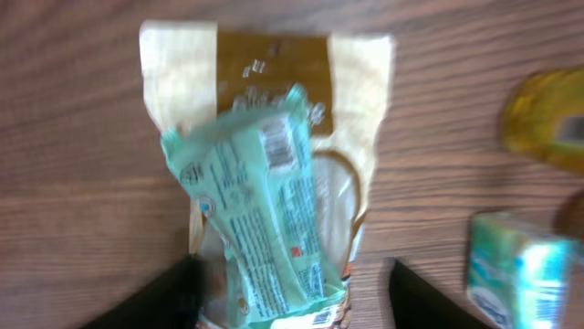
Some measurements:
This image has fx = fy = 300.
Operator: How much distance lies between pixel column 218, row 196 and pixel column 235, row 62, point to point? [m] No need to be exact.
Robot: 0.08 meters
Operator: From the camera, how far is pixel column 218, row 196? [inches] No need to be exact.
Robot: 6 inches
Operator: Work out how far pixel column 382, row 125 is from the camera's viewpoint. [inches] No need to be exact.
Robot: 8 inches
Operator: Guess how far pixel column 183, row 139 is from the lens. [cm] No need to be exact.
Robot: 16 centimeters
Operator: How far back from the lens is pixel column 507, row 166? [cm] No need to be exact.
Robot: 22 centimeters
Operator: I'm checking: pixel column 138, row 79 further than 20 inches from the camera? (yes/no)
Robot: no
